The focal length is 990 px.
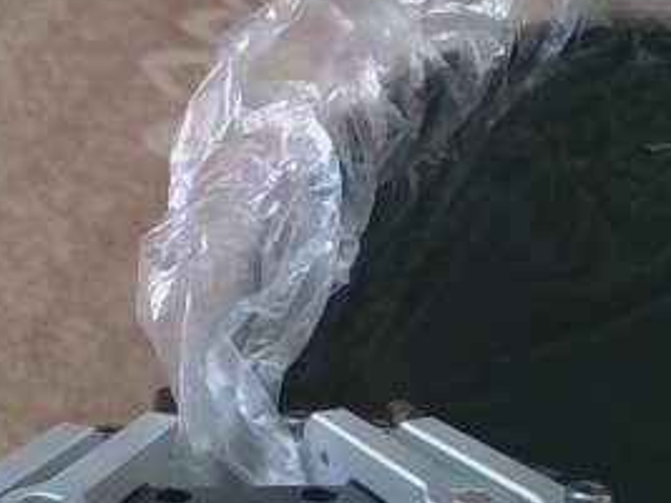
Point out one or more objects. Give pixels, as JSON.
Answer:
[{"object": "crinkled clear liner", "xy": [245, 187]}]

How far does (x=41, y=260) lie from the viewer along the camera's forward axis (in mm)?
461

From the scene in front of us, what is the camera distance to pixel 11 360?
16.97 inches

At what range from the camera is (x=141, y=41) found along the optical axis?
0.56 m

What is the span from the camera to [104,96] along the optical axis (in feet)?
1.73

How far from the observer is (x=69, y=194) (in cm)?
48.6

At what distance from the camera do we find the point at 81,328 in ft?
1.48

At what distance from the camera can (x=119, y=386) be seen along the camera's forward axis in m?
0.45
